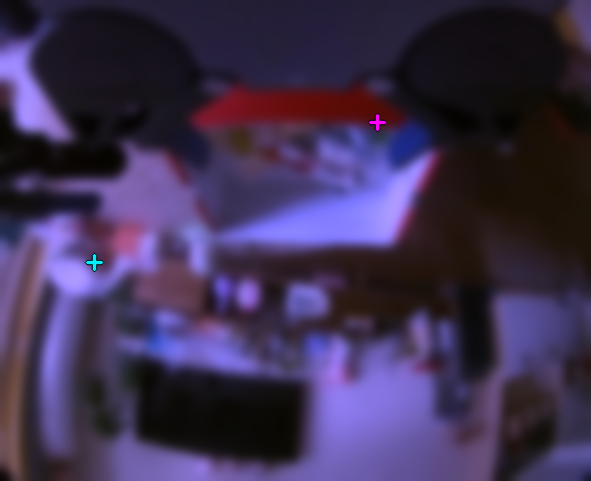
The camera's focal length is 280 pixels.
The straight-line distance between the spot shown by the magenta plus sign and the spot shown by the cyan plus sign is 73.5 centimetres.
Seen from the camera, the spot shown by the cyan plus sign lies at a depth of 58.9 centimetres.
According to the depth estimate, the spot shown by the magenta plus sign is 21.4 centimetres from the camera.
